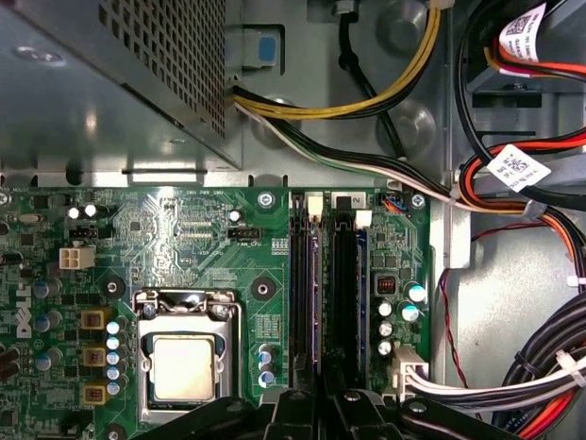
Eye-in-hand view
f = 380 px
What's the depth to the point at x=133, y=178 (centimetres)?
Maybe 18.8 centimetres.
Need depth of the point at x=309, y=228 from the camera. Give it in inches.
It's roughly 6.3 inches from the lens.
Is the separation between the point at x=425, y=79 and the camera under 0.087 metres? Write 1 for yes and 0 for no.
0
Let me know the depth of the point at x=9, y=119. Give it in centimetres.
9.0 centimetres.
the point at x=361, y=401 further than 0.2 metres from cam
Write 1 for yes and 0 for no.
0
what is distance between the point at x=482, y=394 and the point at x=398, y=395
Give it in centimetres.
~3.7 centimetres
